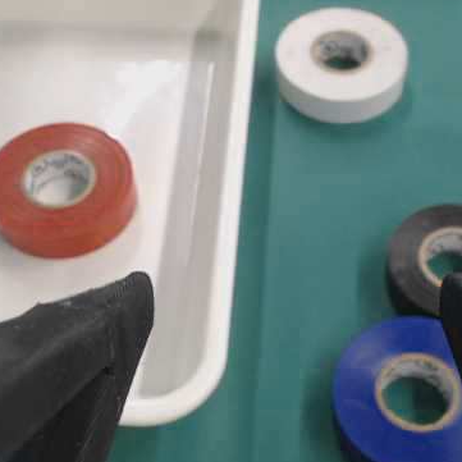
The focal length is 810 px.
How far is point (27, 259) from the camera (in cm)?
40.9
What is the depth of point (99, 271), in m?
0.407
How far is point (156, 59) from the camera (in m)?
0.489
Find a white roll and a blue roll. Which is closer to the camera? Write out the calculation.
White roll: pixel (341, 55), depth ≈ 49.4 cm
Blue roll: pixel (408, 454), depth ≈ 33.9 cm
Compare the depths: 33.9 < 49.4
Closer to the camera: blue roll
